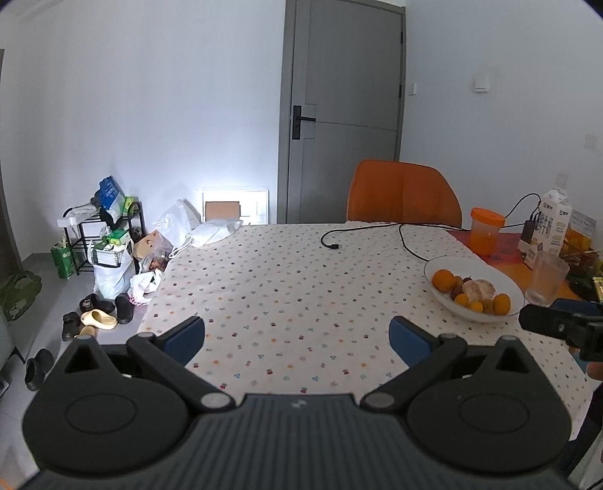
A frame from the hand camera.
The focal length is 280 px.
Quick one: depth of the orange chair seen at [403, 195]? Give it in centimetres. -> About 99.4 centimetres.
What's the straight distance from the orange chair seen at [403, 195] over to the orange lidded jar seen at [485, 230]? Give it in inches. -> About 16.9 inches.
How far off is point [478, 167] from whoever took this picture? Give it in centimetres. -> About 111.6 centimetres.
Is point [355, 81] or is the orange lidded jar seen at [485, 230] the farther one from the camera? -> Point [355, 81].
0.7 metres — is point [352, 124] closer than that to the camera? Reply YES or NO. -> NO.
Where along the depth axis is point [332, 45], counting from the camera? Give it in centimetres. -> About 150.2 centimetres.
